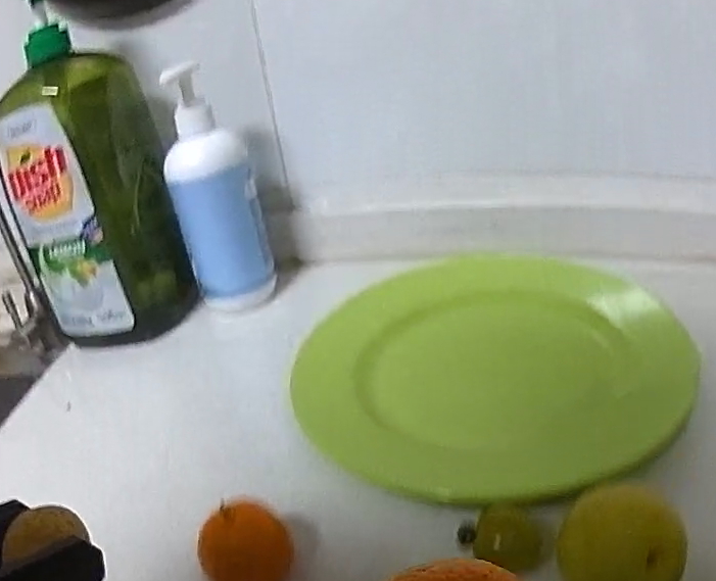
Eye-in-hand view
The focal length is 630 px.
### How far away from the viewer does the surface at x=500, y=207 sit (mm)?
461 mm

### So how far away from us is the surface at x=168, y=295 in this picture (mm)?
464 mm

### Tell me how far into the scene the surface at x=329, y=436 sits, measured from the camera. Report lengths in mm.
300 mm

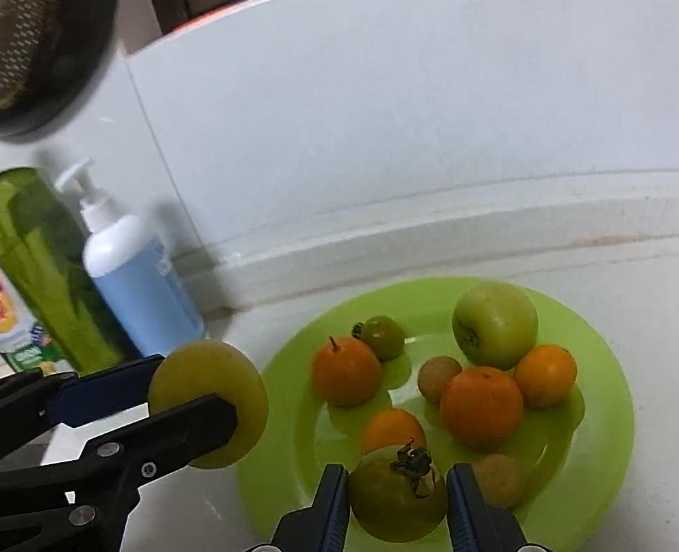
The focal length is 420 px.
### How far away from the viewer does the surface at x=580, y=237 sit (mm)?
322 mm

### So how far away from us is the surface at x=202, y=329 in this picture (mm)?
334 mm

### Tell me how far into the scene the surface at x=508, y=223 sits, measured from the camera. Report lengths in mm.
325 mm

